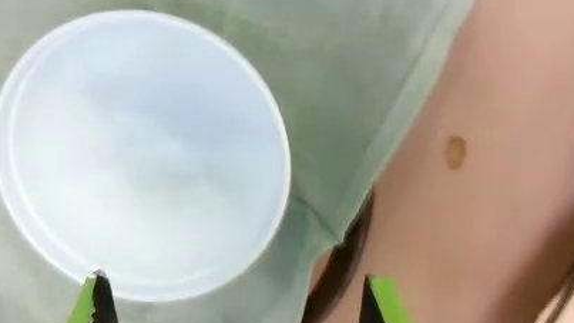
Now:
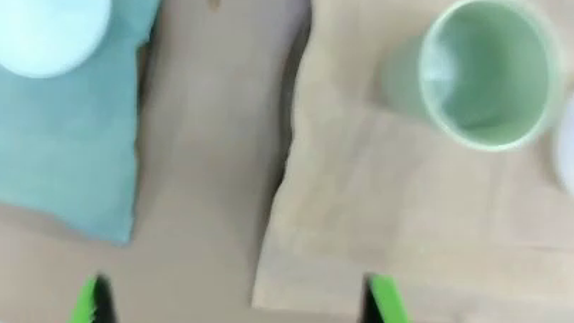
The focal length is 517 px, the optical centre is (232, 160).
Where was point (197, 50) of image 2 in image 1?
[404, 235]
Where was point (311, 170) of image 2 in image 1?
out of view
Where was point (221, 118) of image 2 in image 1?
out of view
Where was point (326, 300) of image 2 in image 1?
out of view
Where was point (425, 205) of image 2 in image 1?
out of view
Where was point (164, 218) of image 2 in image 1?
out of view
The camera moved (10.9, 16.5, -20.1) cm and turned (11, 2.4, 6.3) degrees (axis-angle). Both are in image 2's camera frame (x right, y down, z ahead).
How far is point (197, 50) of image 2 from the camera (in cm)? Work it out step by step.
Same point in image 1: (404, 235)
Lens distortion: too large to triangulate
Estimated depth ≈ 43.2 cm
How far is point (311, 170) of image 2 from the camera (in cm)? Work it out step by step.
Same point in image 1: out of view, so can't triangulate
Estimated depth ≈ 42.4 cm
